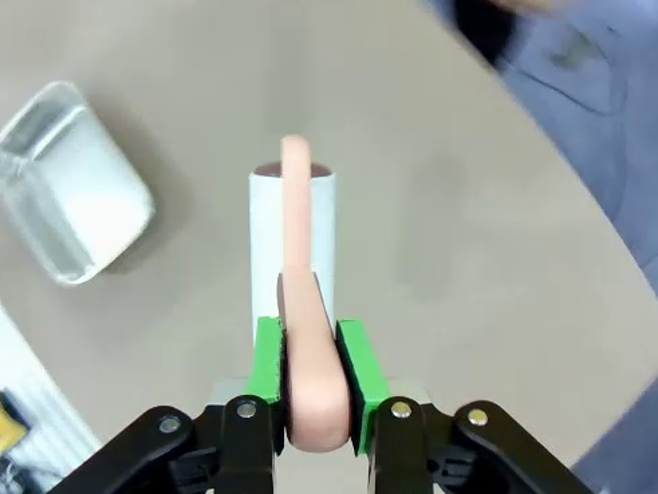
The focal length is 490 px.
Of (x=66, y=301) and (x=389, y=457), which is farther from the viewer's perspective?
(x=66, y=301)

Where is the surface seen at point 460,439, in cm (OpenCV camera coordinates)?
(3.0, 4.4, 10.1)

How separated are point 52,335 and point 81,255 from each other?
0.10 m

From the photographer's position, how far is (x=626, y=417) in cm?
137.3

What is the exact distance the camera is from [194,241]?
0.48m

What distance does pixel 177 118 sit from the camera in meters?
0.48

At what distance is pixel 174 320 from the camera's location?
0.48m

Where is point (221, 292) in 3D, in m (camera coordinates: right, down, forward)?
(-0.108, 0.046, 0.479)

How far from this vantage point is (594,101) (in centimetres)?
140.7

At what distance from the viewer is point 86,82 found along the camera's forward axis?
47.6cm

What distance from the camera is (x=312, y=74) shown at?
19.00 inches

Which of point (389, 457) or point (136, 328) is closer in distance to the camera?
point (389, 457)

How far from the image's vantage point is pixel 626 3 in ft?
4.64

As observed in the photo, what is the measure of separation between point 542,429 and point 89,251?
0.54 m

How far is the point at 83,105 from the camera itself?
436 millimetres

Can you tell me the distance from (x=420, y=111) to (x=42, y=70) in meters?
0.44

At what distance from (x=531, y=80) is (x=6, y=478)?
1.69 meters

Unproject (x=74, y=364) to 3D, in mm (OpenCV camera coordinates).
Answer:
(-280, 132, 474)

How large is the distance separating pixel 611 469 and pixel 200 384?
1570 mm

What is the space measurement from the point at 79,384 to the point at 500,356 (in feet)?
1.50

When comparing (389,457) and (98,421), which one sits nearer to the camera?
(389,457)
